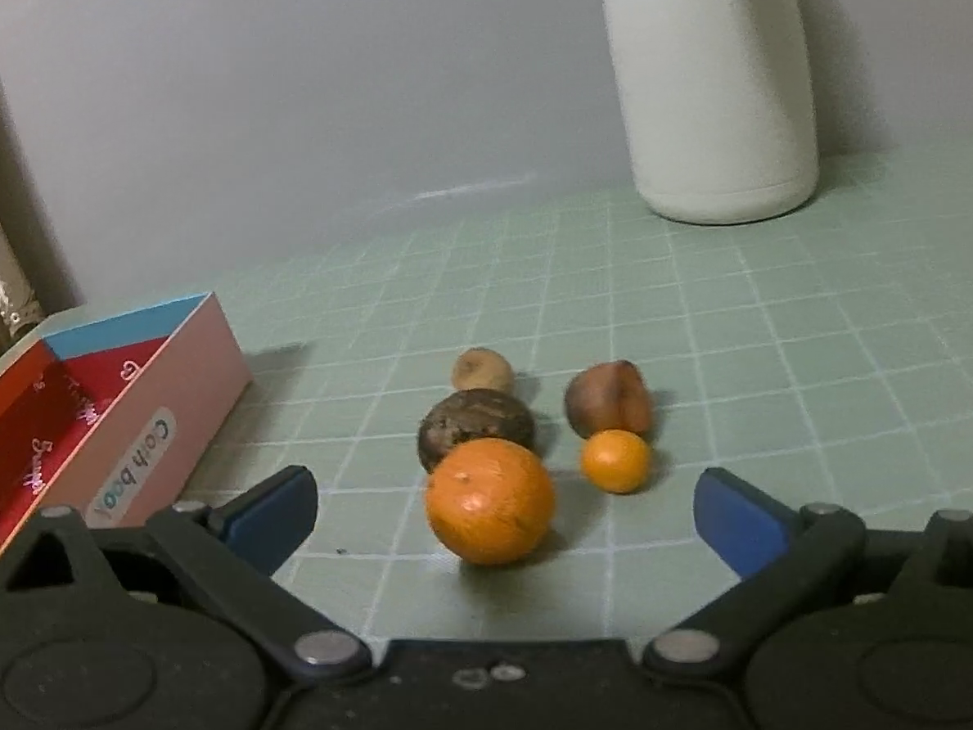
Straight-line distance, the reddish-brown fruit at (608,399) to the pale green gridded table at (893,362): 12.4 cm.
The real width of the reddish-brown fruit is roughly 3.2 cm.
